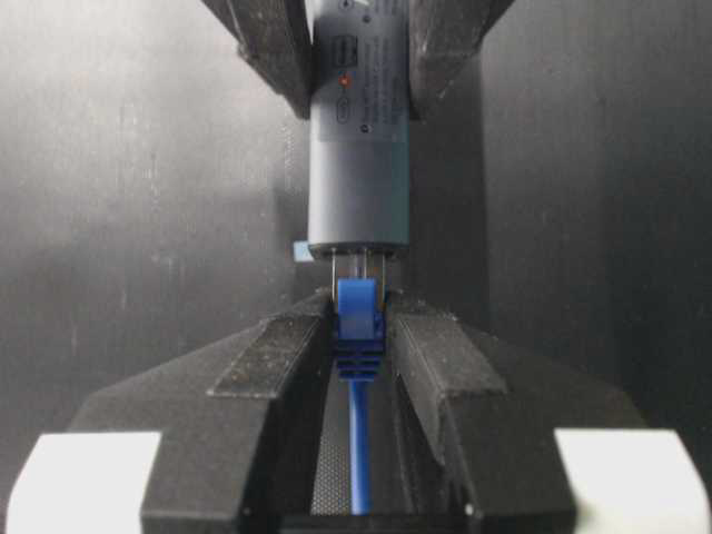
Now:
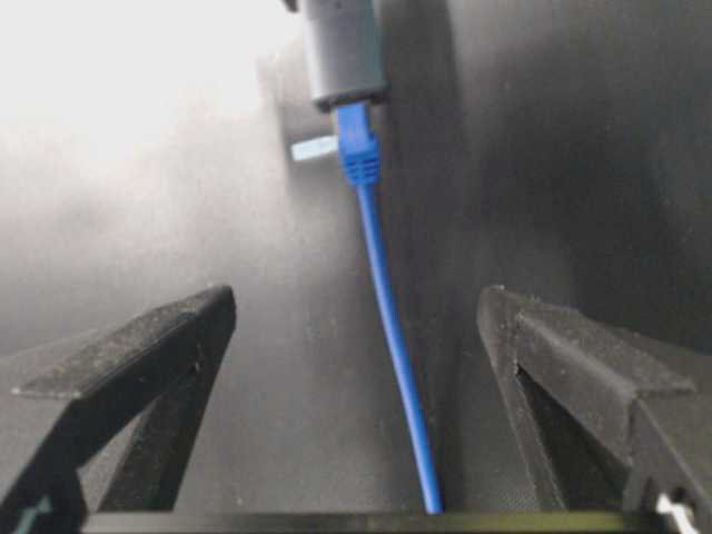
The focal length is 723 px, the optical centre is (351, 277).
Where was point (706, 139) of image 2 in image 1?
out of view
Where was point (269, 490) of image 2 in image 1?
out of view
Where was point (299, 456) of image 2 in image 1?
out of view
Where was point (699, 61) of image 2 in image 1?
out of view
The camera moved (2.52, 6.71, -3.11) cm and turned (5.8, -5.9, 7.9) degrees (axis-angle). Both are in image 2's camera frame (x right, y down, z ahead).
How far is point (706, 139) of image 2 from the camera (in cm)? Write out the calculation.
In image 1: out of view, so can't triangulate
Estimated depth ≈ 23.1 cm
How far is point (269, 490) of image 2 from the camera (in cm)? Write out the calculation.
In image 1: out of view, so can't triangulate
Estimated depth ≈ 23.3 cm
